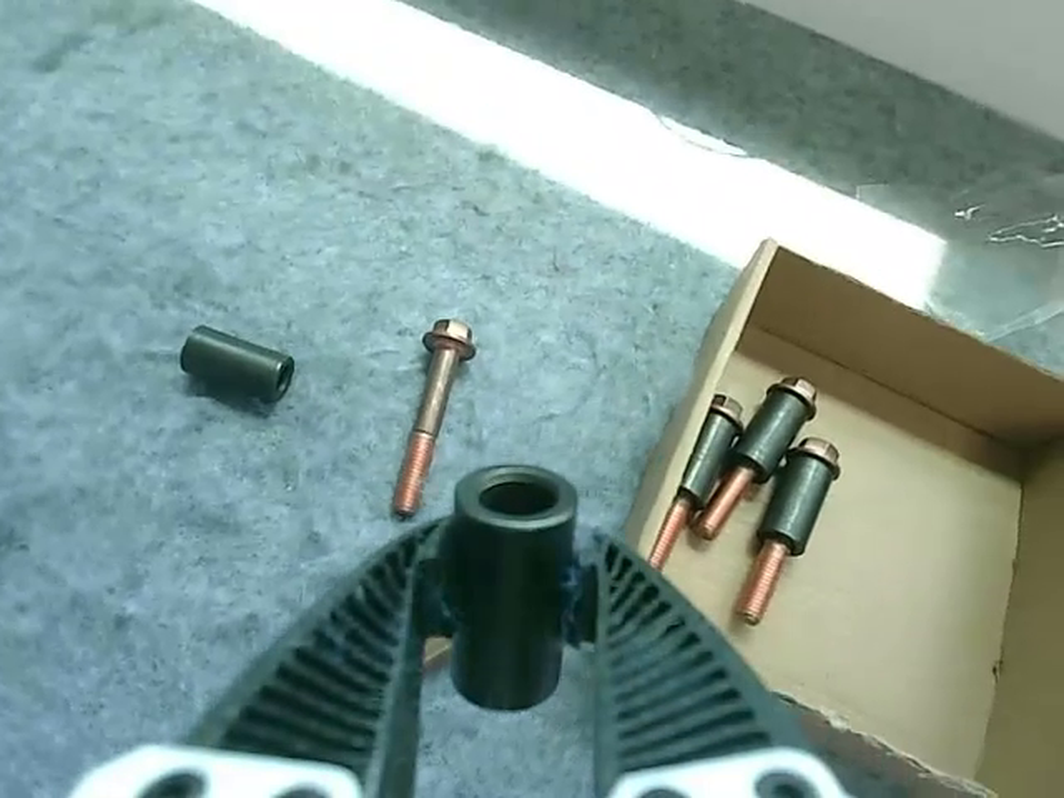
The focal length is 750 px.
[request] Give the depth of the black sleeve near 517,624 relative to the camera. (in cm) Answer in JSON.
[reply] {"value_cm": 11.2}
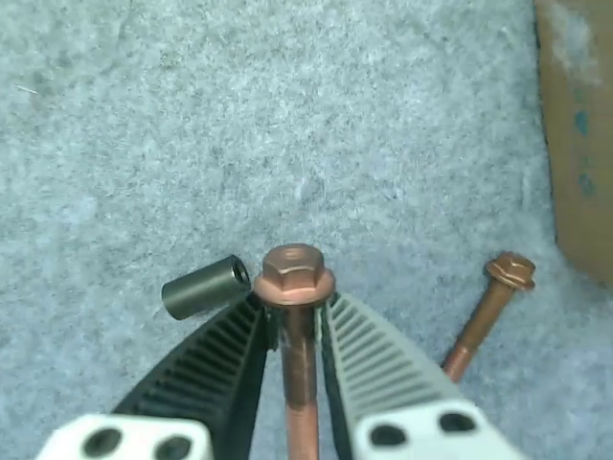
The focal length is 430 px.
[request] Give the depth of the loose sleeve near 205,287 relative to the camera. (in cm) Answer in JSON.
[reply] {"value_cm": 18.0}
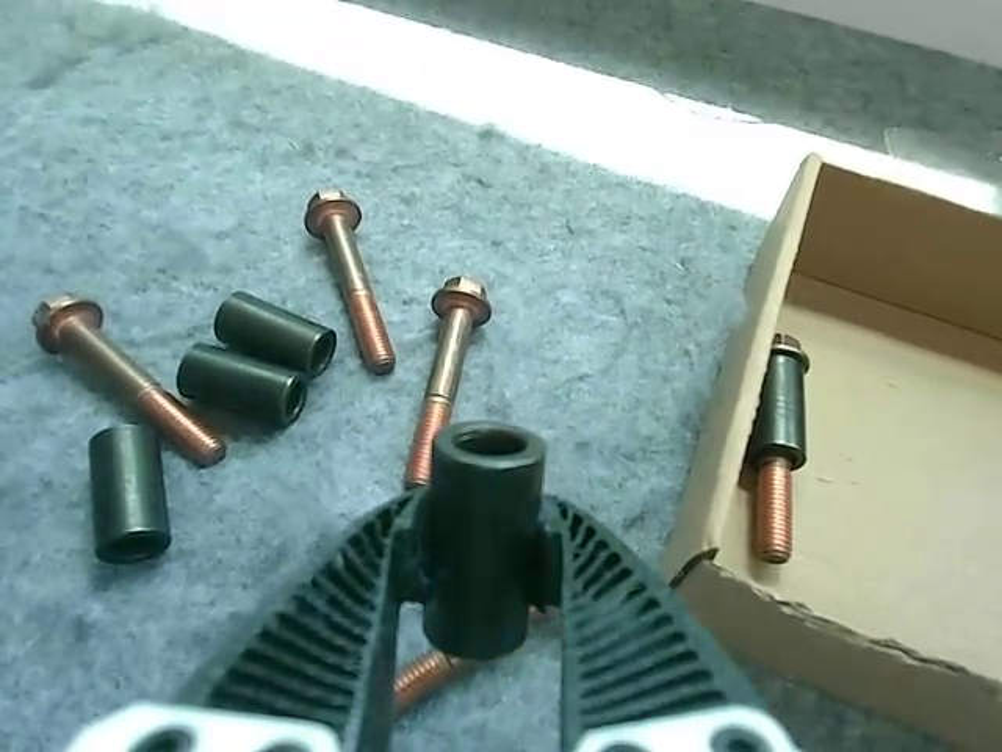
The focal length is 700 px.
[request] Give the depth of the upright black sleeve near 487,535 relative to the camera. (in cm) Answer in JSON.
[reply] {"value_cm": 11.4}
